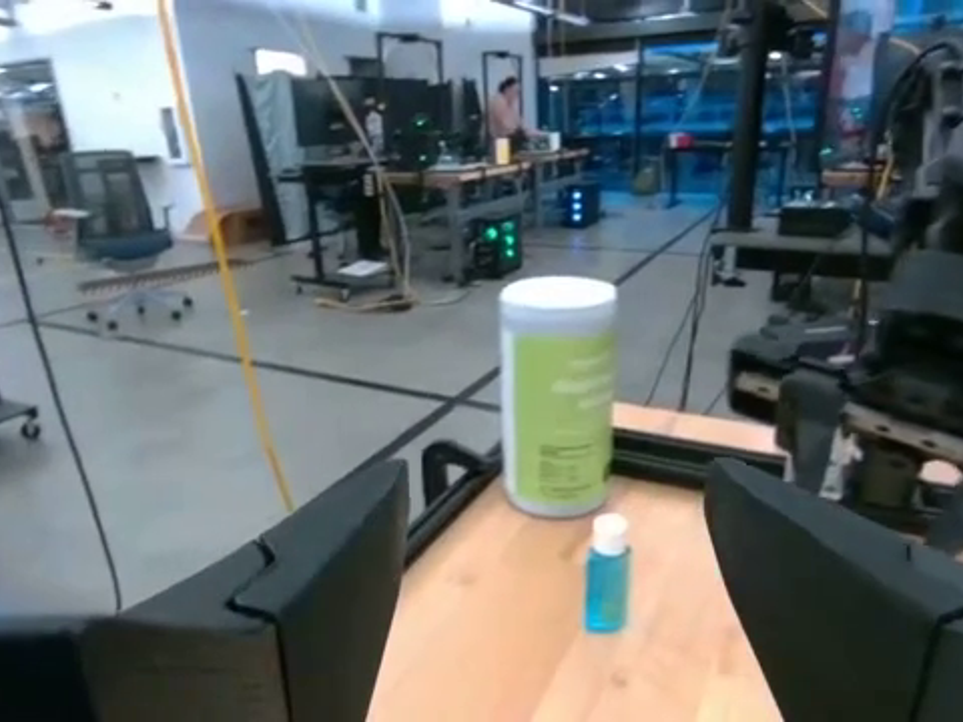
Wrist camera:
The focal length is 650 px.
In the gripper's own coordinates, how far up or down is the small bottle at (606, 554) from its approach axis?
22.3 centimetres down
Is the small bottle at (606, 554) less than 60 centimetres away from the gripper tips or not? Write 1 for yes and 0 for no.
1
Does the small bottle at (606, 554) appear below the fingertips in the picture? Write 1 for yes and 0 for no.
1
